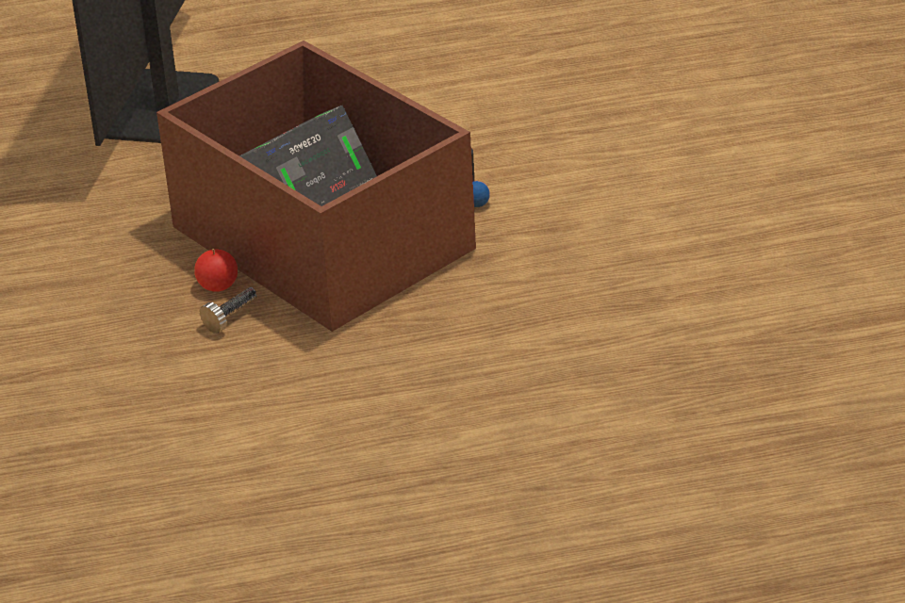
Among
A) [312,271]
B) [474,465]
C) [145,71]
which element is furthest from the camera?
[145,71]

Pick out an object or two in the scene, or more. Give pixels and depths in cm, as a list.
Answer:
- bolt (219, 314): 359.9 cm
- monitor (123, 62): 393.8 cm

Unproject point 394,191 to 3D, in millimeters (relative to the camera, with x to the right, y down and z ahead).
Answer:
(-87, -165, 3578)

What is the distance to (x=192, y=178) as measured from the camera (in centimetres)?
373.5

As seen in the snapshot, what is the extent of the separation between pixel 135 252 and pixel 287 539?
74.3 centimetres

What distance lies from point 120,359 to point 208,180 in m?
0.32

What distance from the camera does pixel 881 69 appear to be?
4145 millimetres

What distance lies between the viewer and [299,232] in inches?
140.03

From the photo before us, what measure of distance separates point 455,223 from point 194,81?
722mm

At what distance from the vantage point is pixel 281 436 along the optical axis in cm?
342.4

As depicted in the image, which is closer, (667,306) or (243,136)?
(667,306)

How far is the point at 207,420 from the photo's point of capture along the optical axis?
3.46m

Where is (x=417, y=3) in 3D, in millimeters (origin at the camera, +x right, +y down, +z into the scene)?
(-65, -552, 4403)

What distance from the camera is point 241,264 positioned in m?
3.74

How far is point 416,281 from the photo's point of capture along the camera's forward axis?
3704 millimetres

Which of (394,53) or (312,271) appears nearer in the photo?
(312,271)

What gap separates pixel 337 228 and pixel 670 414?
1.849ft

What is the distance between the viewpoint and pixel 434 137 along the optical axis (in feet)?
12.14
